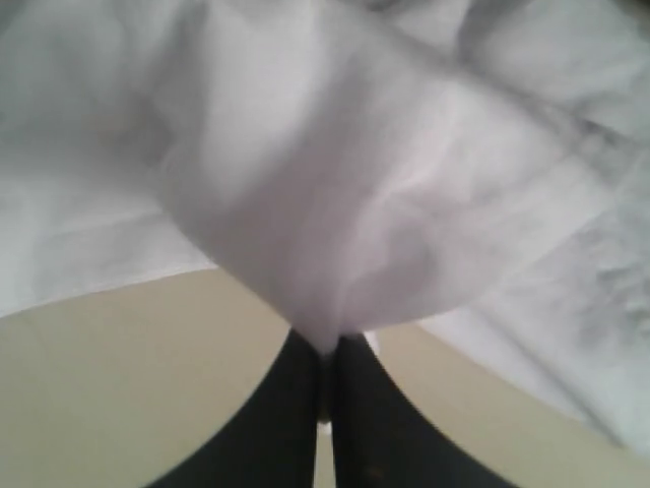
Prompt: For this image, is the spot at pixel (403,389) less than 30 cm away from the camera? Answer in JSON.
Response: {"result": true}

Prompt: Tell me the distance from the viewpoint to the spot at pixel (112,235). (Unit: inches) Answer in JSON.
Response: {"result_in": 8.3}

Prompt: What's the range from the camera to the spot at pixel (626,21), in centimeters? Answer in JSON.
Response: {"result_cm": 21.4}

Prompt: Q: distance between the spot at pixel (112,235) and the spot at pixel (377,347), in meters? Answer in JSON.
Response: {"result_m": 0.119}

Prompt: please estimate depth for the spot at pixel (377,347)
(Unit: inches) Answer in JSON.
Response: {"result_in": 7.9}

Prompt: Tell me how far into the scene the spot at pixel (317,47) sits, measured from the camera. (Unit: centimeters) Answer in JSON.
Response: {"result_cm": 21.9}

